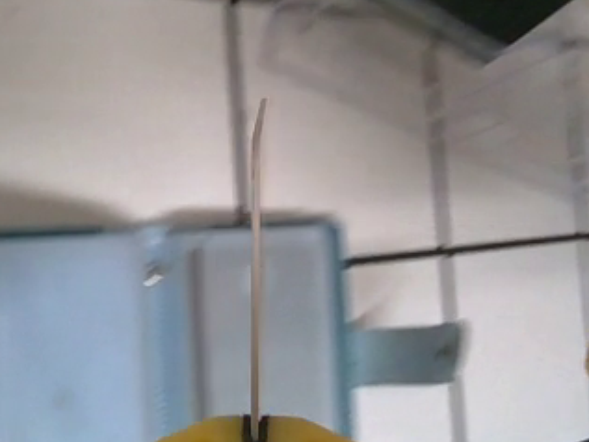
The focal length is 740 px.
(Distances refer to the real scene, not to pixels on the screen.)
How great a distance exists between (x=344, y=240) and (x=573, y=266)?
0.478ft

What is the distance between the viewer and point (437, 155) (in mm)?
319

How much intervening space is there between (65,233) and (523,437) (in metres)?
0.236

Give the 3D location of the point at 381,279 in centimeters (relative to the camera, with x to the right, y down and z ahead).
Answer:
(3.4, 2.3, 29.7)

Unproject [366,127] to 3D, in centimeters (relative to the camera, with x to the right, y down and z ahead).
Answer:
(2.9, -3.8, 29.6)

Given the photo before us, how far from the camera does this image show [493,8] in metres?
0.272

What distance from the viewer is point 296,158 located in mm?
275

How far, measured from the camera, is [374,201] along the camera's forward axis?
29.6 centimetres

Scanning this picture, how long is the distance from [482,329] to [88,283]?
0.190 meters

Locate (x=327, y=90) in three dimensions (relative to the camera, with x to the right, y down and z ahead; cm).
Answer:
(1.3, -5.1, 28.5)

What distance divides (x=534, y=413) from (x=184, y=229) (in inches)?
7.84

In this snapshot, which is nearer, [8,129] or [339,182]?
[8,129]

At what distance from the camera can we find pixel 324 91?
0.931 ft

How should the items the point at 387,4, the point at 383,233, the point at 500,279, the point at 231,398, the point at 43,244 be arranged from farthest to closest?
the point at 500,279
the point at 383,233
the point at 387,4
the point at 231,398
the point at 43,244

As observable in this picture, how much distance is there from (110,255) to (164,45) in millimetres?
77

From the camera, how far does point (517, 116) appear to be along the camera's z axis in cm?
34.9

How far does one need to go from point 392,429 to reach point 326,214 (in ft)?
0.296

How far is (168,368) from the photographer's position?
22.8cm

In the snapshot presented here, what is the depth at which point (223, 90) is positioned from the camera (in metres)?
0.257

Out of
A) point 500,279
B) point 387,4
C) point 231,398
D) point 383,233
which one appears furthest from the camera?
point 500,279

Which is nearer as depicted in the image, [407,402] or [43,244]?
[43,244]

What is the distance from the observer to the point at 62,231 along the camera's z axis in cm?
20.5

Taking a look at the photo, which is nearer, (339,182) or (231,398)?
(231,398)
